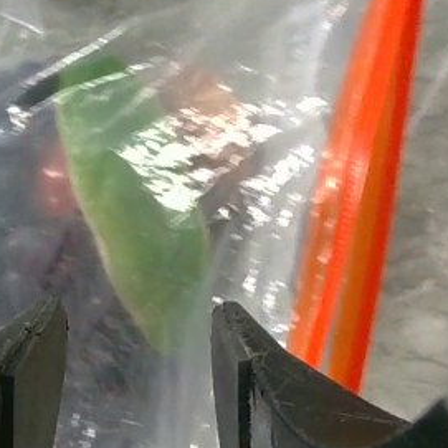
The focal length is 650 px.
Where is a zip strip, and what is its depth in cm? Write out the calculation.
Pixel: (364, 174)
Edges: (328, 141), (403, 154)
Size in pixels = sqrt((403 - 328)^2 + (154 - 141)^2) = 76 px
Actual size ≈ 2.2 cm
Distance from the camera = focal length * actual size / size in pixels = 650 * 2.2 / 76 = 18.8 cm
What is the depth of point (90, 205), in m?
0.255
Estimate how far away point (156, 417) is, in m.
0.310
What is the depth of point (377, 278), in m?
0.190
